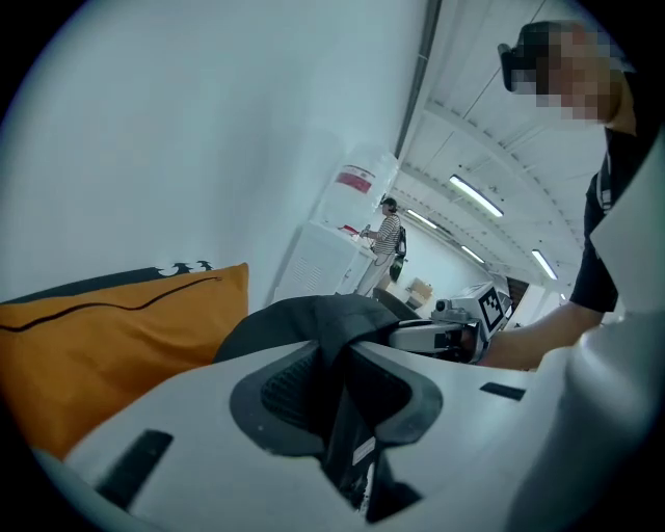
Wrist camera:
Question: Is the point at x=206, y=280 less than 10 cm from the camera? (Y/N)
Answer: N

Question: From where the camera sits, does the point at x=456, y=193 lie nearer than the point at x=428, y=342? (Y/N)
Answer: N

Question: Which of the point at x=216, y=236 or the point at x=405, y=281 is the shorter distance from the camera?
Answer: point at x=216, y=236

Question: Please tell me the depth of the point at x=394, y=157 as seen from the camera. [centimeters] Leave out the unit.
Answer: 61.4

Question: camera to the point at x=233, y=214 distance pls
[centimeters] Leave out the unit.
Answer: 34.5

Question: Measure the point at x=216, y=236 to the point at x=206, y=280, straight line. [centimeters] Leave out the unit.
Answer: 15.4

